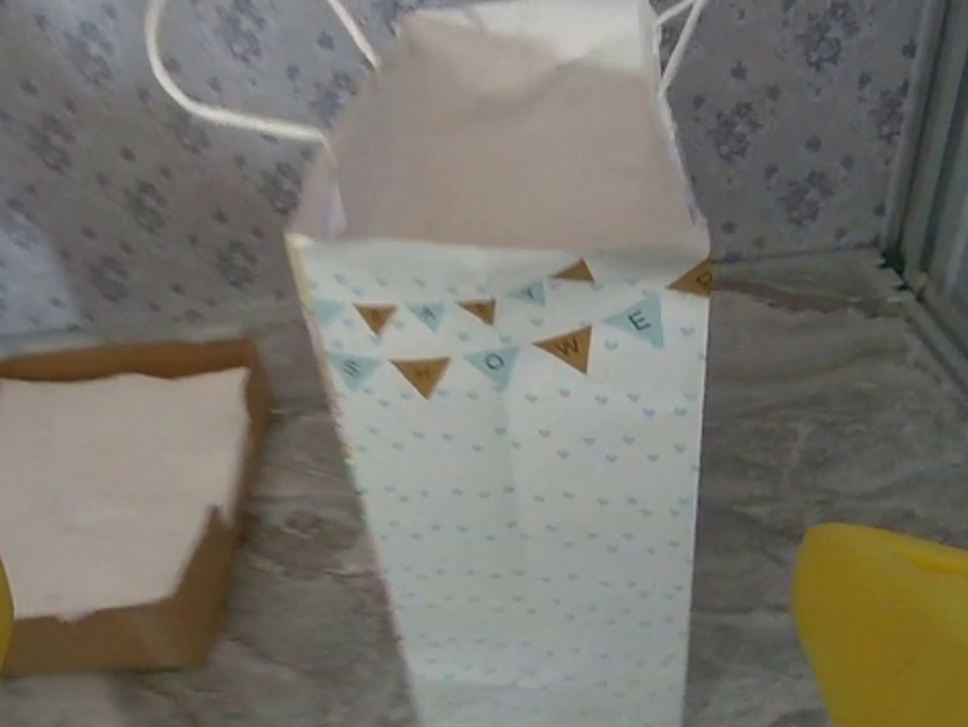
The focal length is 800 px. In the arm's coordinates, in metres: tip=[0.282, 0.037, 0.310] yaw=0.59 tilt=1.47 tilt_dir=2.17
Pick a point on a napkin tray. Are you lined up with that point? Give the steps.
Napkin tray: at (125, 625)
Spot straight below the gripper: below the image
Offset right in the image ≈ -0.177 m
Offset up in the image ≈ 0.183 m
Image right, in the arm's axes = (cos(yaw), sin(yaw)) = (cos(0.59), sin(0.59)) = (0.831, 0.556)
Image up, in the arm's axes = (-sin(yaw), cos(yaw)) = (-0.556, 0.831)
Move = offset right · image right + offset up · image up = -0.177 · (0.831, 0.556) + 0.183 · (-0.556, 0.831) = (-0.249, 0.054) m
Target = tip + move = (0.282, 0.037) + (-0.249, 0.054) = (0.033, 0.091) m
Length of the move = √((-0.249)² + 0.054²) = 0.255 m
Lined up (within 0.02 m)? 0.255 ≥ 0.02, so no
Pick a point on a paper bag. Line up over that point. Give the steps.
Paper bag: at (524, 492)
Spot straight below the gripper: below the image
Offset right in the image ≈ 0.021 m
Offset up in the image ≈ 0.124 m
Image right, in the arm's axes = (cos(yaw), sin(yaw)) = (cos(0.59), sin(0.59)) = (0.831, 0.556)
Image up, in the arm's axes = (-sin(yaw), cos(yaw)) = (-0.556, 0.831)
Move = offset right · image right + offset up · image up = 0.021 · (0.831, 0.556) + 0.124 · (-0.556, 0.831) = (-0.051, 0.115) m
Target = tip + move = (0.282, 0.037) + (-0.051, 0.115) = (0.231, 0.152) m
Length of the move = √((-0.051)² + 0.115²) = 0.126 m
Already lined up (within 0.02 m)? 0.126 ≥ 0.02, so no
